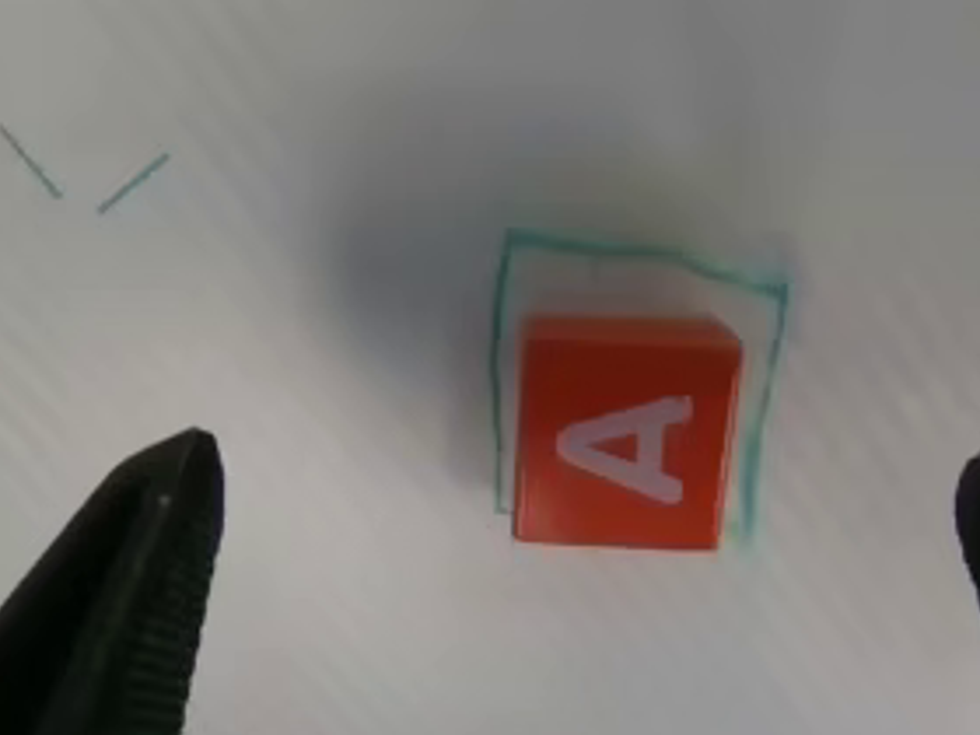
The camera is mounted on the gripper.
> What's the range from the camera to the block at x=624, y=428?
approximately 6.0 inches
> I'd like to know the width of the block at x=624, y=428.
approximately 1.1 inches
